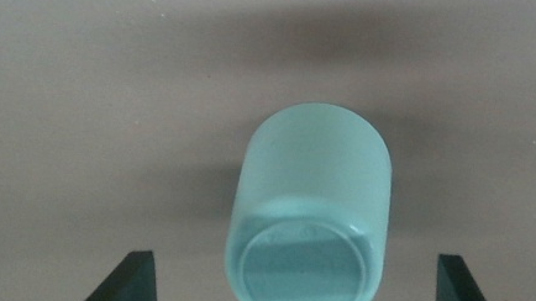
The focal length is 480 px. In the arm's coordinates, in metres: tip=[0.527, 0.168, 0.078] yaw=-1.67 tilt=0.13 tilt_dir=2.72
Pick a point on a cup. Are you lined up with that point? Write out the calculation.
Cup: at (305, 233)
Spot straight below the gripper: (301, 262)
Error right in the picture ~ 0.002 m
Error up in the picture ~ 0.011 m
Picture right, in the arm's axes = (cos(yaw), sin(yaw)) = (cos(-1.67), sin(-1.67)) = (-0.099, -0.995)
Picture up, in the arm's axes = (-sin(yaw), cos(yaw)) = (0.995, -0.099)
Move = error right * picture right + error up * picture up = 0.002 * (-0.099, -0.995) + 0.011 * (0.995, -0.099) = (0.011, -0.003) m
Target = tip + move = (0.527, 0.168) + (0.011, -0.003) = (0.538, 0.165) m
Length of the move = sqrt(0.011**2 + (-0.003)**2) = 0.011 m
Lined up (within 0.02 m)? 0.011 < 0.02, so yes
